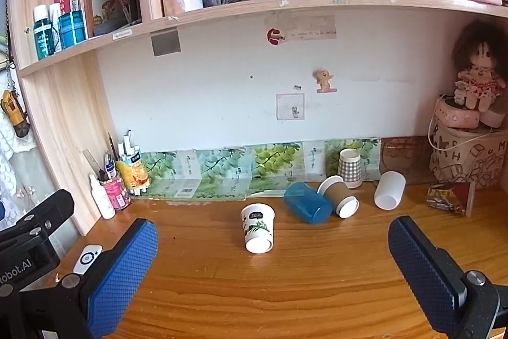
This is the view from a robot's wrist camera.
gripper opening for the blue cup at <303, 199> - 6.6 cm
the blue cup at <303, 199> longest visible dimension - 11.4 cm
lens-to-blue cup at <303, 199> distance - 59.7 cm
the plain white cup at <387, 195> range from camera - 57.3 cm
